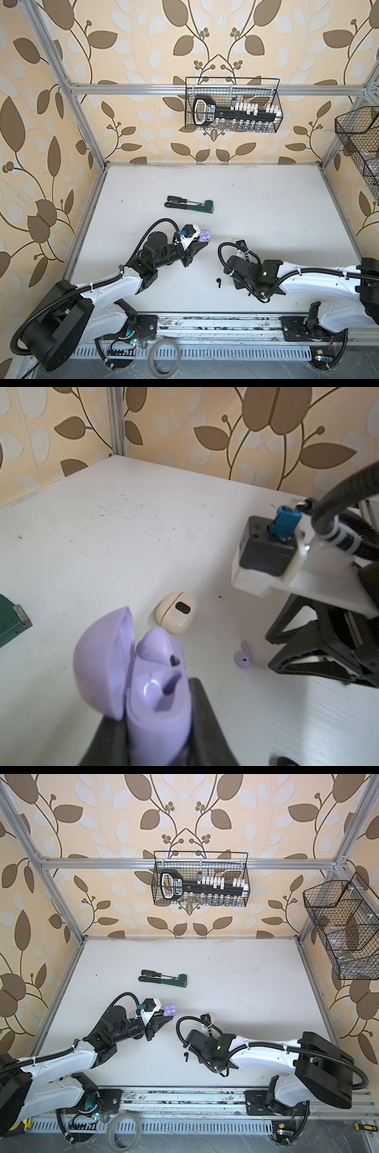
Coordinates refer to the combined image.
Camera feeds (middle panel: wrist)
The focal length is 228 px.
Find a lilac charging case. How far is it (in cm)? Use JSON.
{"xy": [152, 697], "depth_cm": 7.4}
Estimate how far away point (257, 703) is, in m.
0.221
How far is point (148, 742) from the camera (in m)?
0.064
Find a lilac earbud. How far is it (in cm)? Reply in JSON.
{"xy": [157, 644], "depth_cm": 8.6}
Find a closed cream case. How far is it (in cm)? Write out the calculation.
Pixel: (177, 611)
Endpoints: (160, 601), (192, 621)
Size in the image = √((192 - 160)² + (621 - 601)²) = 38 px
Real size ≈ 4.4 cm
Depth = focal length × real size / size in the image = 228 × 4.4 / 38 = 26.4 cm
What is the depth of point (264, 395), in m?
0.543
